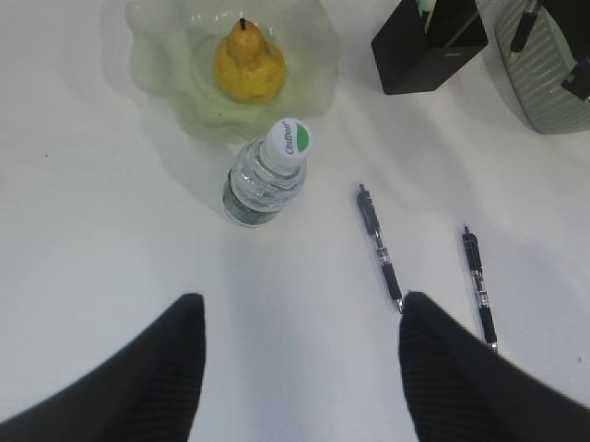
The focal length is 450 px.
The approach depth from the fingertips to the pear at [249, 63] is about 363 millimeters.
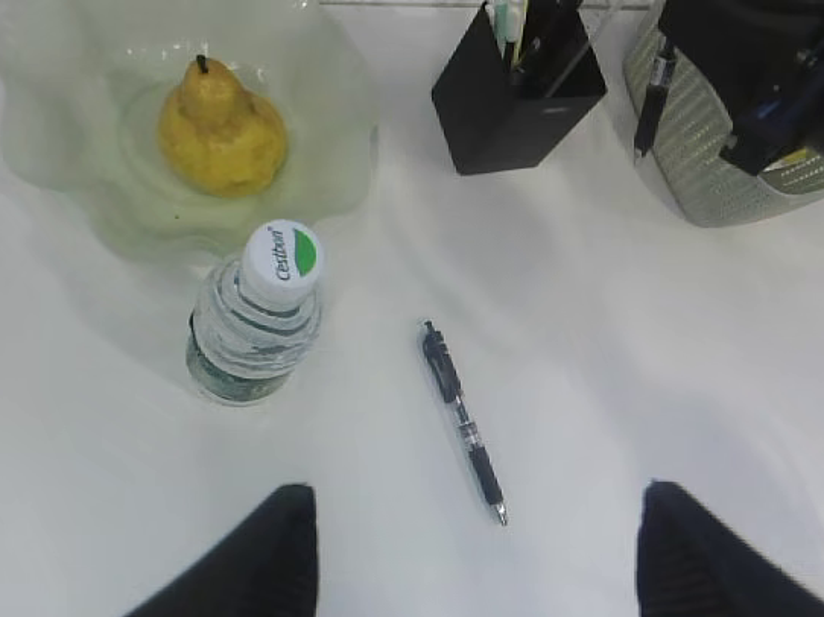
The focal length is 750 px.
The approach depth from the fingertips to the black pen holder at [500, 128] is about 428 millimeters.
